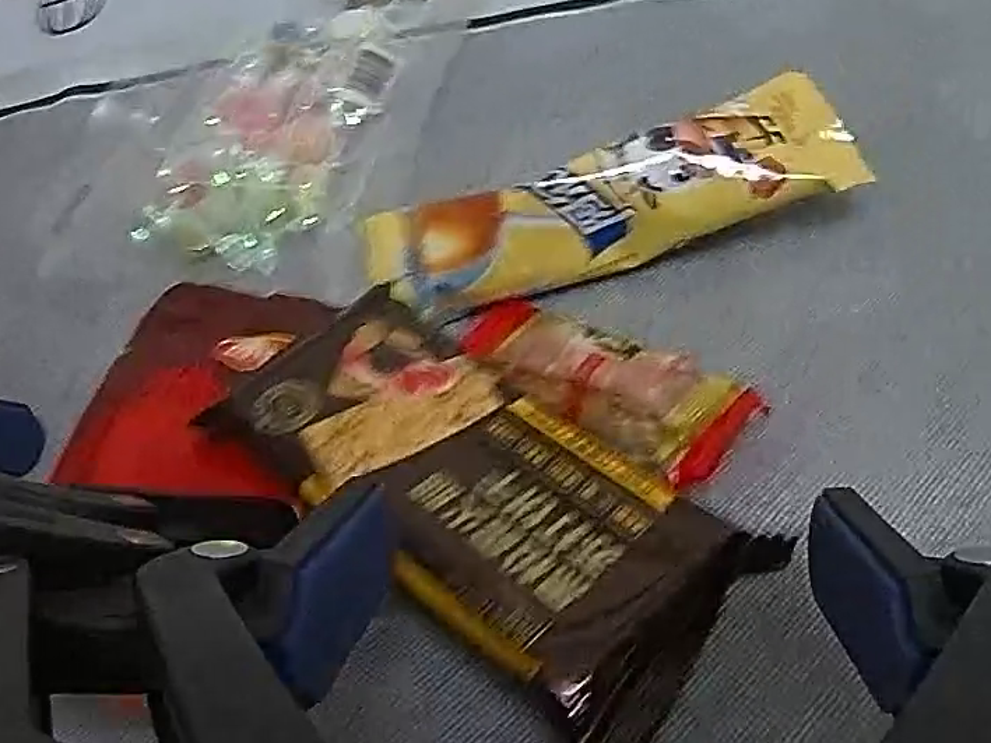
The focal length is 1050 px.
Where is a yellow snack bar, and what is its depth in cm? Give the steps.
Location: (763, 150)
Edge pixels: (382, 283), (841, 124)
Span in pixels = √((841 - 382)² + (283 - 124)²) = 486 px
Actual span ≈ 11.7 cm
Distance = focal length × actual span / span in pixels = 1050 × 11.7 / 486 = 25.3 cm
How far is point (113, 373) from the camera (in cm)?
23.9
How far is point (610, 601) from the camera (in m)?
0.17
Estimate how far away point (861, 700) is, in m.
0.16
